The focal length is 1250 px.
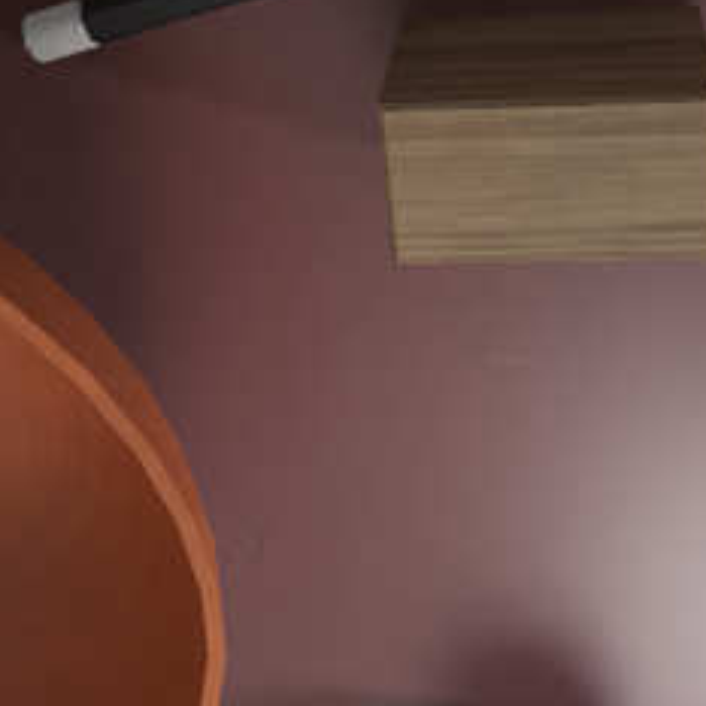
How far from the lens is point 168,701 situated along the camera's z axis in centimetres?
24.7

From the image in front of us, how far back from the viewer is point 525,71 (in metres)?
0.18

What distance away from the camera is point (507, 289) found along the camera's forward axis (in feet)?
0.75

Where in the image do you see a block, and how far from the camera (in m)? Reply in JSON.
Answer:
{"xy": [552, 137], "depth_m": 0.172}

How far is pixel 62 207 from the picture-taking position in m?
0.23
